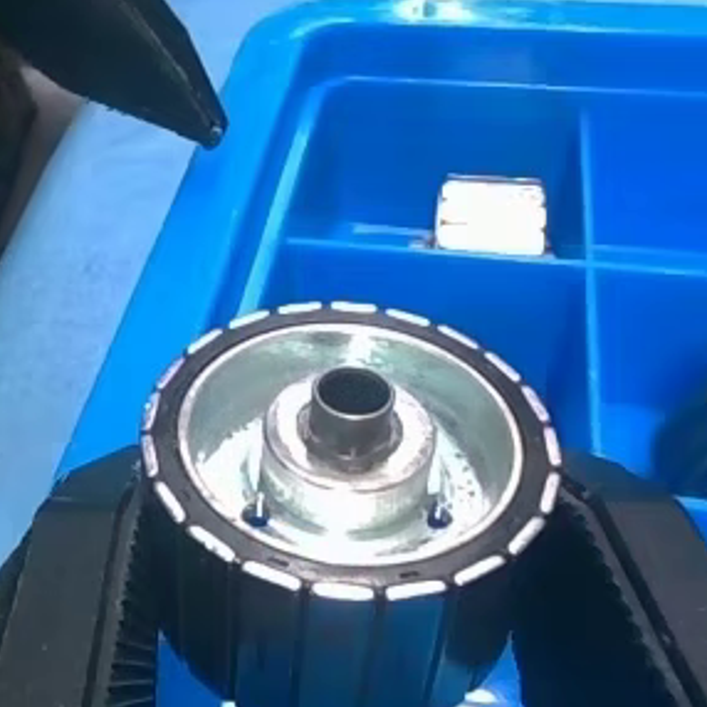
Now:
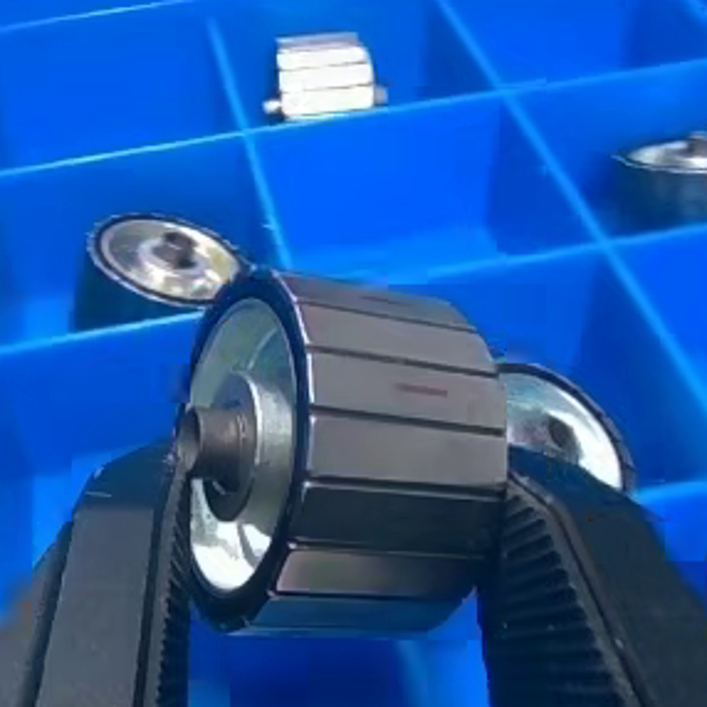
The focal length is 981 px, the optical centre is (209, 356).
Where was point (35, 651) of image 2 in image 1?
on the gripper
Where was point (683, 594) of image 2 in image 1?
on the gripper
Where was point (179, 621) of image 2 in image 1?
on the gripper
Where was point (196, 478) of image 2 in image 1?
on the gripper
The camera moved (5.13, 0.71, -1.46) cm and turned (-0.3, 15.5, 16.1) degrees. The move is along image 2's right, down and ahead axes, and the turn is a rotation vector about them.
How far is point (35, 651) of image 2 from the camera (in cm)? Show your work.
In image 1: it moves with the camera, so can't triangulate
Depth by eye ≈ 6.9 cm
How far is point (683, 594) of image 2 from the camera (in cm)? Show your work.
In image 1: it moves with the camera, so can't triangulate
Depth by eye ≈ 7.0 cm
